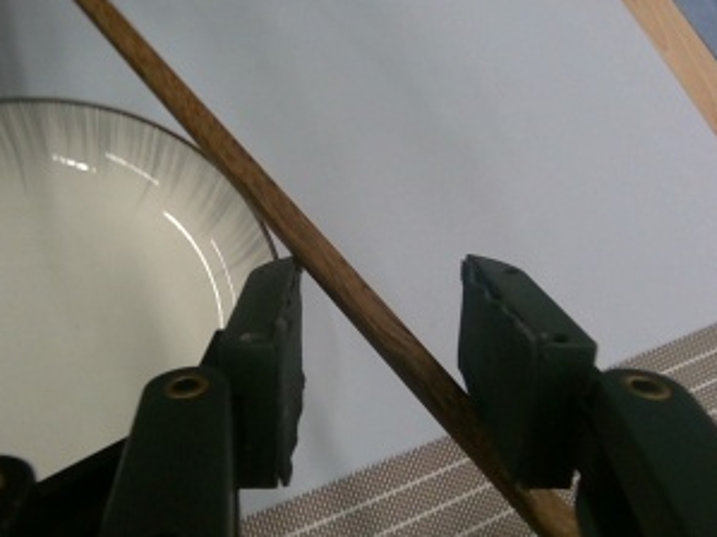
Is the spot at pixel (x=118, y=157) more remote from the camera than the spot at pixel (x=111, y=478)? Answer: Yes.
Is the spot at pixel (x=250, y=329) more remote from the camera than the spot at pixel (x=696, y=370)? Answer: No.
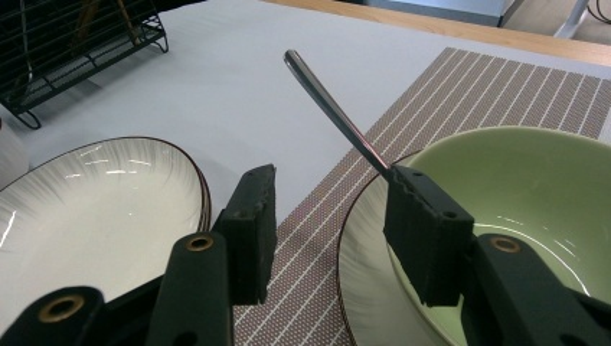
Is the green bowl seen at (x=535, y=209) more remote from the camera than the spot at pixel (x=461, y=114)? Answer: No.
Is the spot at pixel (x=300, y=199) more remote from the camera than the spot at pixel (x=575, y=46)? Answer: No.
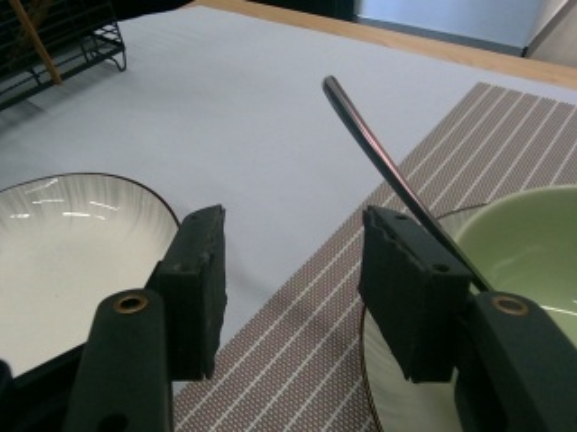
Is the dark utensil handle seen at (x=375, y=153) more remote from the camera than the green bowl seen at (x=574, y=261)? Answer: No.
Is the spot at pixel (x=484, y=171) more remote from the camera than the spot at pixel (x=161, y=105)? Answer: No.
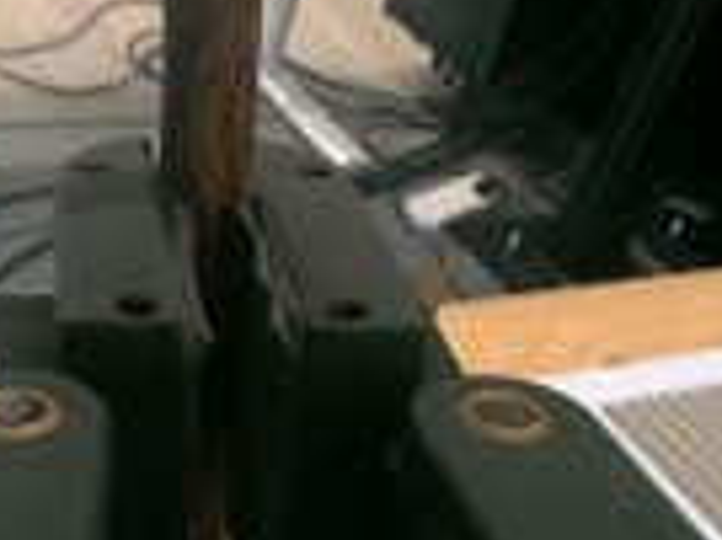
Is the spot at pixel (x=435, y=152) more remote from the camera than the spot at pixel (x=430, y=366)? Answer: Yes.
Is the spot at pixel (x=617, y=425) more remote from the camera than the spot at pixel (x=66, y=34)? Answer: No.
